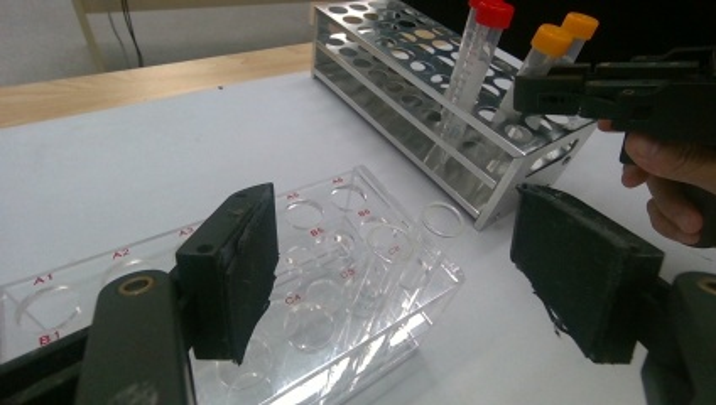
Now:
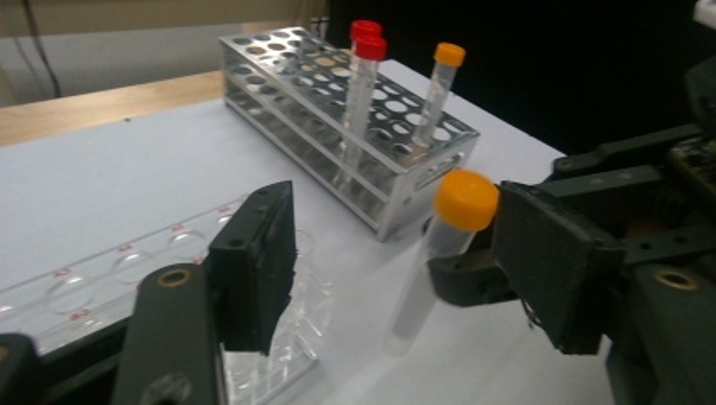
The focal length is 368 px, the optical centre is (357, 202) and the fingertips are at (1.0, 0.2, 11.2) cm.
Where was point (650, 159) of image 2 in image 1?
out of view
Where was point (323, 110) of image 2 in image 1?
[427, 83]
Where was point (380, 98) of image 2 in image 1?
[489, 74]
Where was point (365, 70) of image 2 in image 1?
[482, 40]
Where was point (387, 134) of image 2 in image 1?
[498, 113]
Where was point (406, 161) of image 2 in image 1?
[522, 143]
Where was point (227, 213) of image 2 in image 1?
[339, 185]
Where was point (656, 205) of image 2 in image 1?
out of view
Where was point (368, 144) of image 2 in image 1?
[480, 122]
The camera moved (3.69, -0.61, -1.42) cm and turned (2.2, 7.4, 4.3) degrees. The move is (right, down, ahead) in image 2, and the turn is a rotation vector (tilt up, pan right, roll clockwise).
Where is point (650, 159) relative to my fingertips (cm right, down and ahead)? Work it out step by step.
Match in image 1: out of view, so can't triangulate
Depth by eye: about 14.9 cm
Right of the camera = (x - centre x) * depth / focal length = (650 - 357) * 14.9 / 368 = 11.9 cm
Down from the camera = (y - centre y) * depth / focal length = (159 - 202) * 14.9 / 368 = -1.7 cm
Offset = (right, down, depth) - fingertips = (11.9, -1.7, 14.9) - (1.0, 0.2, 11.2) = (10.9, -1.9, 3.7) cm
If I closed now, would that point be between the fingertips? no
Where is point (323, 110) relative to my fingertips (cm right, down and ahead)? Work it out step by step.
Match in image 1: (427, 83)
Lens distortion: small
With the camera's turn undone = (427, 83) rotated by (-2.2, -7.4, -4.3) degrees = (370, 97)
Disparity in x = 370 - 323 = 47 px
Pixels from centre = 370 - 357 = 13 px
Depth = (focal length * move right - pixels from centre * move ahead) / disparity = (368 * 3.69 - 13 * (-1.42)) / 47 = (1357.92 - (-18.46)) / 47 = 1376.38 / 47 = 29.3 cm
Right of the camera = (x - centre x) * depth / focal length = (323 - 357) * 29.3 / 368 = -2.7 cm
Down from the camera = (y - centre y) * depth / focal length = (110 - 202) * 29.3 / 368 = -7.3 cm
Offset = (right, down, depth) - fingertips = (-2.7, -7.3, 29.3) - (1.0, 0.2, 11.2) = (-3.7, -7.5, 18.1) cm
If I closed now, would that point be between the fingertips? no
